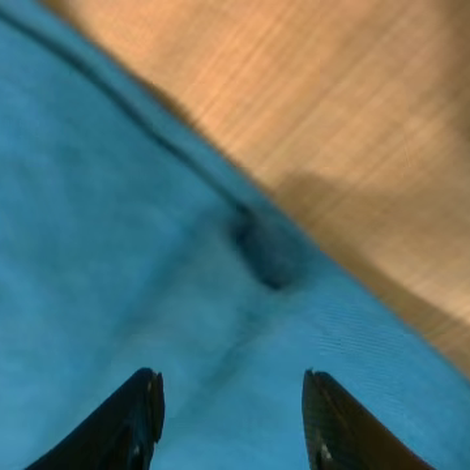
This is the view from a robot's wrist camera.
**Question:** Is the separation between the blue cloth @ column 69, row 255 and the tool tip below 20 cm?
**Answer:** Yes

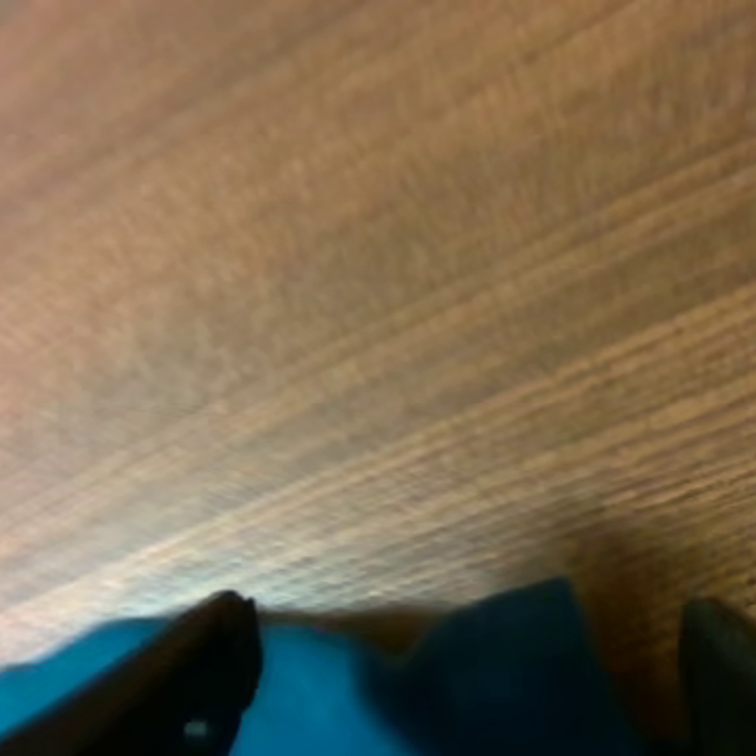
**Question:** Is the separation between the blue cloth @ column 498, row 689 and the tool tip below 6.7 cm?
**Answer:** Yes

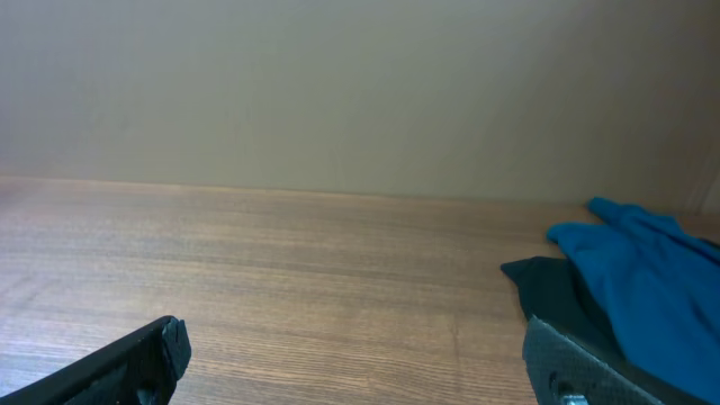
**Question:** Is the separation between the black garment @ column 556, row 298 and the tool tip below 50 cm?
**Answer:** Yes

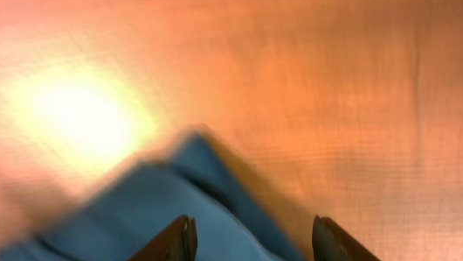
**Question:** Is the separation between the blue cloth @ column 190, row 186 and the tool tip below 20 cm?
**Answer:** Yes

